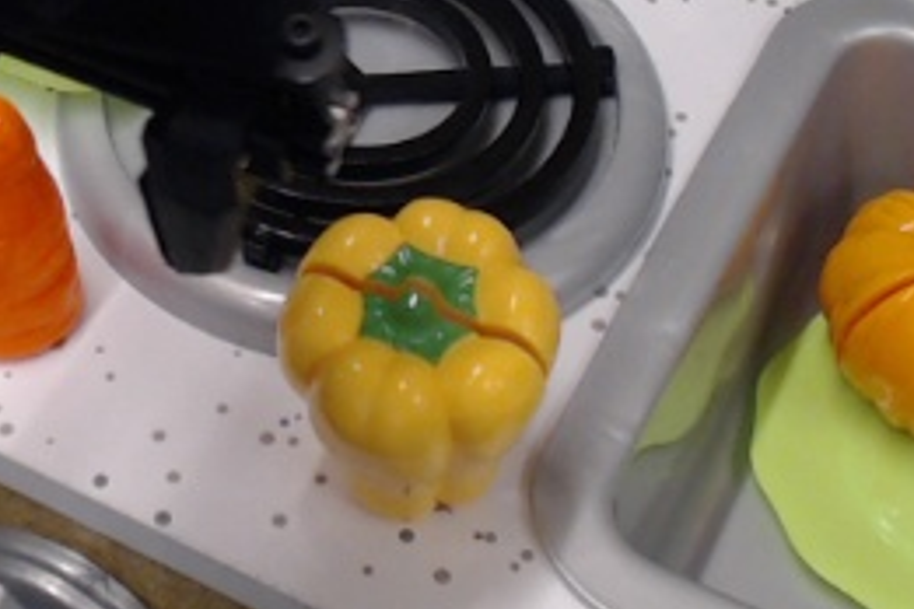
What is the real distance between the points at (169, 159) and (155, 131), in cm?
0.4
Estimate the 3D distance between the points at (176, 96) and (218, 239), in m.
0.028
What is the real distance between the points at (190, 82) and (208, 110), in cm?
0.5
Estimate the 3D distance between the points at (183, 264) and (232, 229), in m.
0.024
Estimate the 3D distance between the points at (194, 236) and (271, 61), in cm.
4.8
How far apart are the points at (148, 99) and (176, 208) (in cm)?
1.7
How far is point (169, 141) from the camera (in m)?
0.302
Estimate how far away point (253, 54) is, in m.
0.289
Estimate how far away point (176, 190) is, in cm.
31.3
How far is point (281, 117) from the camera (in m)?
0.304
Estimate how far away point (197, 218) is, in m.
0.319
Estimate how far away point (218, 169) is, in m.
0.301
